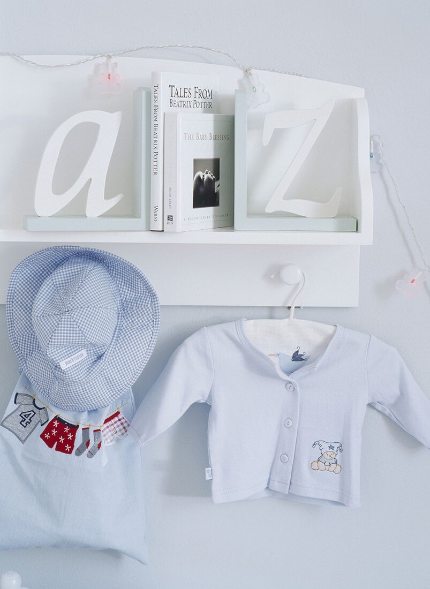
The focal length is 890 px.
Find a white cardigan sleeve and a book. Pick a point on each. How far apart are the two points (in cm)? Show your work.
White cardigan sleeve: at (175, 389), depth ≈ 142.8 cm
Book: at (167, 102), depth ≈ 129.5 cm
Gap in the image plane ≈ 43.2 cm
Depth gap = 142.8 - 129.5 = 13.3 cm
Total distance = √(gap in the image plane² + depth gap²) = √(43.2² + 13.3²) = 45.2 cm
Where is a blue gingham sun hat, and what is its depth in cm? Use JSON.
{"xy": [81, 324], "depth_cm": 131.8}
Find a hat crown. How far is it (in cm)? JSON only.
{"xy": [75, 308], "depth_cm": 132.0}
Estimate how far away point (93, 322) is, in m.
1.328
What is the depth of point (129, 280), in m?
1.416
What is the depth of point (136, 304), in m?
1.418
